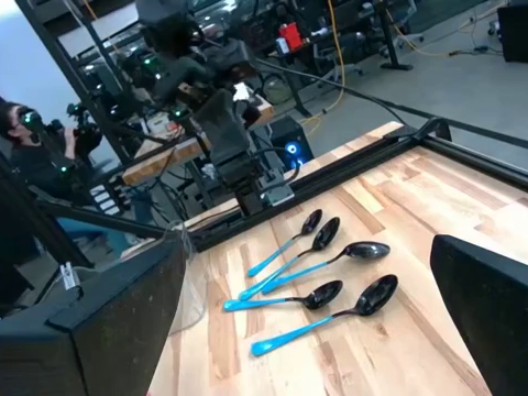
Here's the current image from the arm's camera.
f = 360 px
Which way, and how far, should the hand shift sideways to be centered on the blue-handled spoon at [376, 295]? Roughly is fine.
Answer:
Right: 10 centimeters
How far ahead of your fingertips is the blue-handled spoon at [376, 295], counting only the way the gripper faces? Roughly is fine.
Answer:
27 centimeters
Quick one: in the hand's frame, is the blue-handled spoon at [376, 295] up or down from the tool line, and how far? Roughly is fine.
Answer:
Down: 21 centimeters
